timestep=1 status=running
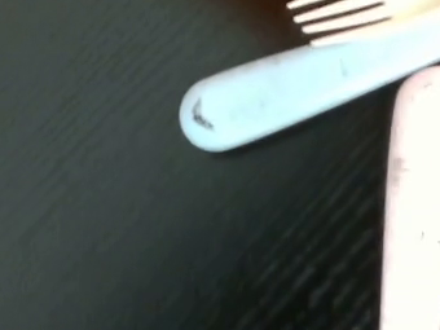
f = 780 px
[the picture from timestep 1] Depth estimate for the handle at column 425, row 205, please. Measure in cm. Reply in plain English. 22.0 centimetres, roughly.
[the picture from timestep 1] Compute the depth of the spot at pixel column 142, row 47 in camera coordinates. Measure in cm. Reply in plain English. The camera is 24.8 centimetres from the spot at pixel column 142, row 47.
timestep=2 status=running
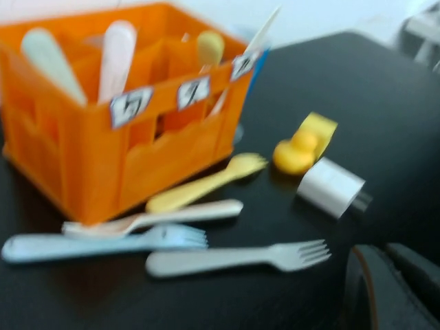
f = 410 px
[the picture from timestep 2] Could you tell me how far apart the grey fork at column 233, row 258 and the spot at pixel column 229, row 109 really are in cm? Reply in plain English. That's roughly 16.5 centimetres.
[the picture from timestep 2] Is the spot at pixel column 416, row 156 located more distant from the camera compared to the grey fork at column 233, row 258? Yes.
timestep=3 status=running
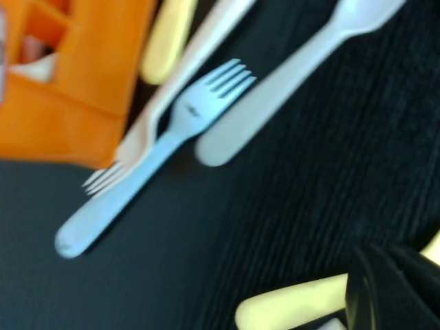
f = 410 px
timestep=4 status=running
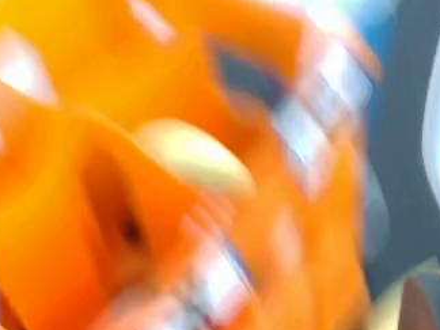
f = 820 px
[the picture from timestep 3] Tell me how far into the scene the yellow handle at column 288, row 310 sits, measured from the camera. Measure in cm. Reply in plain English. It's about 22.7 centimetres away.
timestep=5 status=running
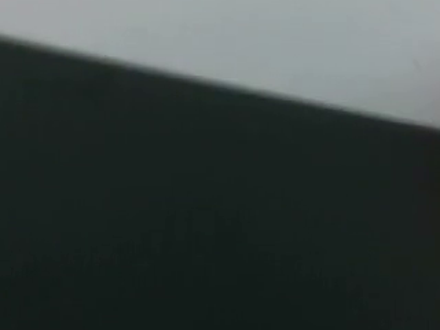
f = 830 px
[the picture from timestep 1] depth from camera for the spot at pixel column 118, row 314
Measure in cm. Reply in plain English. Roughly 23.8 centimetres.
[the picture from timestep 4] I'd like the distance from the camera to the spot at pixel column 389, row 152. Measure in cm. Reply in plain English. Close to 53.3 centimetres.
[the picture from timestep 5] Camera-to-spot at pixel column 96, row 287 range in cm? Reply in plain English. Approximately 41.8 centimetres.
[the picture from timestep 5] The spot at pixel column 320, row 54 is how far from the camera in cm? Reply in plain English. 60.7 centimetres from the camera.
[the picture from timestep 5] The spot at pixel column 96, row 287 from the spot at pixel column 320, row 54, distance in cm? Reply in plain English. Approximately 27.2 centimetres.
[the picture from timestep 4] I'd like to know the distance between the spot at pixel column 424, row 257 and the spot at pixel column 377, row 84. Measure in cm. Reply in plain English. Straight line: 15.5 centimetres.
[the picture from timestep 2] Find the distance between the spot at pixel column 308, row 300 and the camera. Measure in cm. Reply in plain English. It's about 36.8 centimetres away.
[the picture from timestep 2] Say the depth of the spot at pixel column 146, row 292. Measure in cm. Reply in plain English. Close to 33.5 centimetres.
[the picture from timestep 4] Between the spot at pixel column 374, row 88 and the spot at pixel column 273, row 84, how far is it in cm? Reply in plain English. I get 7.7 centimetres.
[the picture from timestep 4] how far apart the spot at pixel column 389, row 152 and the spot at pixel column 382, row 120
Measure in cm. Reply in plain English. My estimate is 3.0 centimetres.
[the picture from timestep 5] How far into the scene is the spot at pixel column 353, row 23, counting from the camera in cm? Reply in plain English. Close to 59.3 centimetres.
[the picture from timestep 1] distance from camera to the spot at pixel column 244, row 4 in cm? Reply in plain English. Looks like 24.3 centimetres.
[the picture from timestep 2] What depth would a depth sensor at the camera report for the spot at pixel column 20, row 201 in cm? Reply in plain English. 38.5 centimetres or so.
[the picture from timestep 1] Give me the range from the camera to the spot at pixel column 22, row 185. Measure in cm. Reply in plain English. The spot at pixel column 22, row 185 sits about 25.0 centimetres away.
